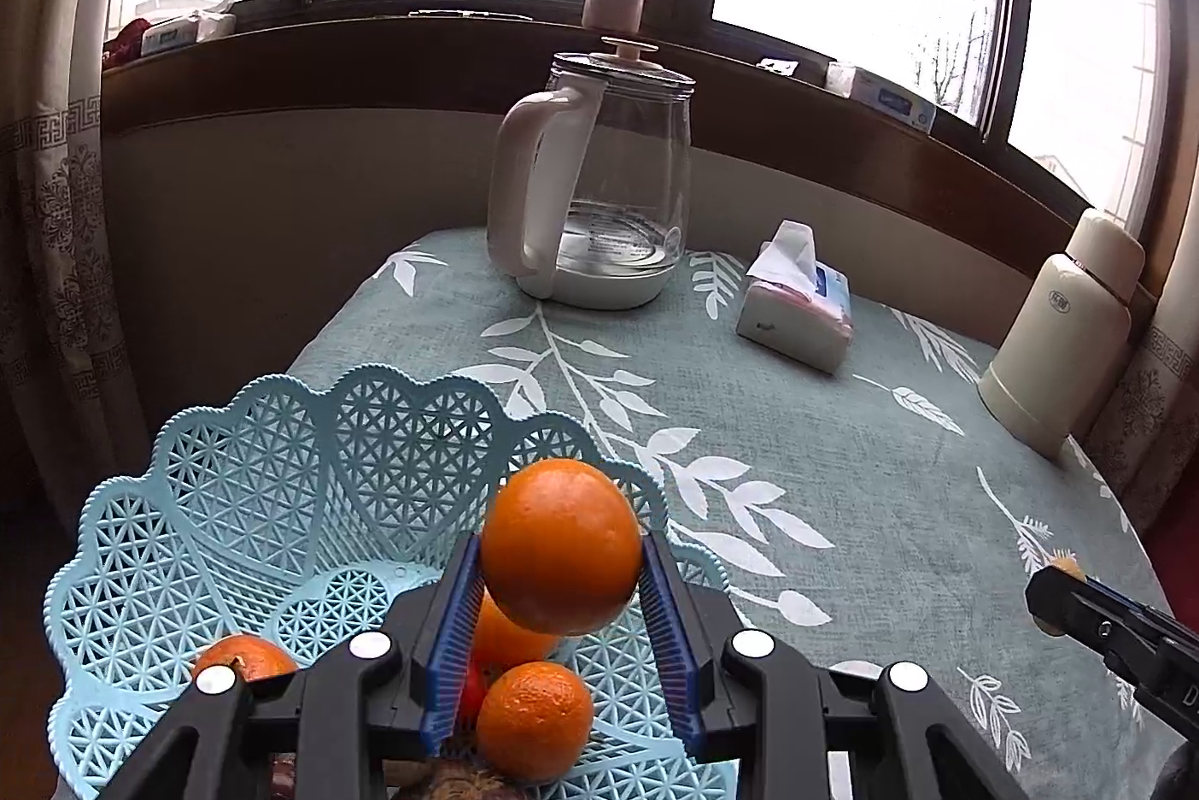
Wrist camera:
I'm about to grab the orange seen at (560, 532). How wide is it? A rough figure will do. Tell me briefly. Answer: Looks like 0.03 m.
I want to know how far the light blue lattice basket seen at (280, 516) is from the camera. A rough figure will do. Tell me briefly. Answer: Maybe 0.18 m.
